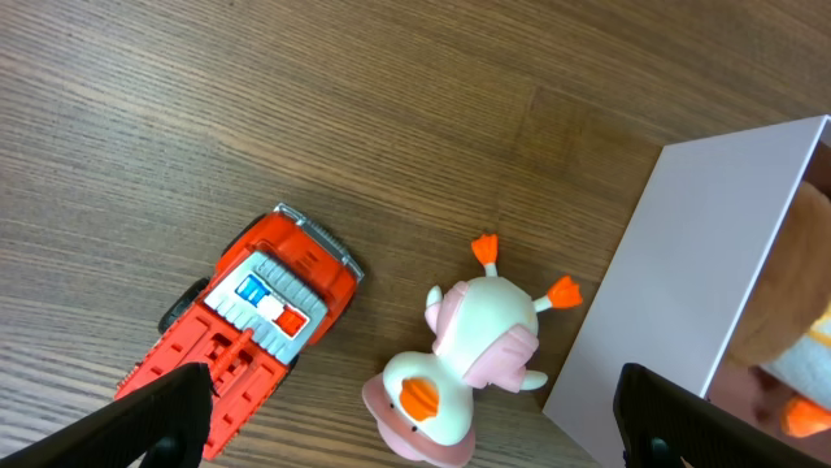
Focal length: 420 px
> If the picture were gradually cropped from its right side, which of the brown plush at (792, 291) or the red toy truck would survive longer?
the red toy truck
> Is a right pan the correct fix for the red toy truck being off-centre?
no
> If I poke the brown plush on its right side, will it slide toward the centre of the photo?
yes
